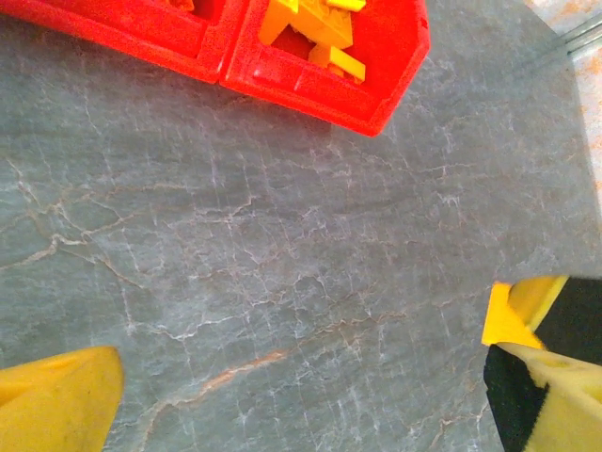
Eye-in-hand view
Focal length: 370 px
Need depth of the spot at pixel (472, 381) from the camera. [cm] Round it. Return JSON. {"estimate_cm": 31}
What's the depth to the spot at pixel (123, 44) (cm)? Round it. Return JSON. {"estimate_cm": 18}
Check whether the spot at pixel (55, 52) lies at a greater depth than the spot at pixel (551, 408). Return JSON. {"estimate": true}
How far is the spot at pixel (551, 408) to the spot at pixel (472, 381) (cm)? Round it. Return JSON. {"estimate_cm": 28}
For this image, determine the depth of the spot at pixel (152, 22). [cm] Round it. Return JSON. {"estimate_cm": 18}
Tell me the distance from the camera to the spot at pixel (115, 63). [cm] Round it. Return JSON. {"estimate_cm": 20}
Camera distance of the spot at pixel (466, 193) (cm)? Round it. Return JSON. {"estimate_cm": 37}
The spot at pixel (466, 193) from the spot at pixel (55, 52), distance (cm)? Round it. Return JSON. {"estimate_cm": 35}
